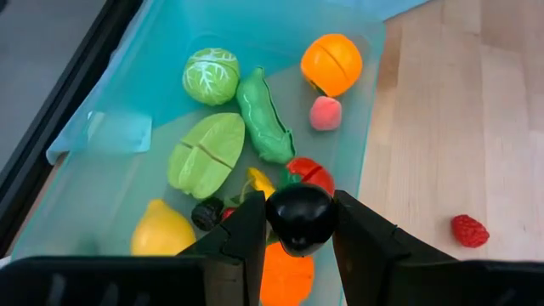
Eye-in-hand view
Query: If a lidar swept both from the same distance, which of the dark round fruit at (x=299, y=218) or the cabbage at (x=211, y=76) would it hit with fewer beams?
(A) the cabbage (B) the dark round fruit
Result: B
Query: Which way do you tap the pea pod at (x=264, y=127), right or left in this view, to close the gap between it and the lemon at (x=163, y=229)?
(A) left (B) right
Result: A
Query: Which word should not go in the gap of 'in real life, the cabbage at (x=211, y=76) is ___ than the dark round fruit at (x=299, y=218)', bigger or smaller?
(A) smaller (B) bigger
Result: A
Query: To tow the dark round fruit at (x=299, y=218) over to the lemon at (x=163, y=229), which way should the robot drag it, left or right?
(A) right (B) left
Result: B
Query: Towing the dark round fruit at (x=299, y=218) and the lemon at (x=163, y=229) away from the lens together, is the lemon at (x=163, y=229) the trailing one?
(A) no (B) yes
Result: A
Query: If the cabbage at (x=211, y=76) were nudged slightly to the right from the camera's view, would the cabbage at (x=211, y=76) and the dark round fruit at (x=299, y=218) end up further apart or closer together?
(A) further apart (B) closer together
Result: B
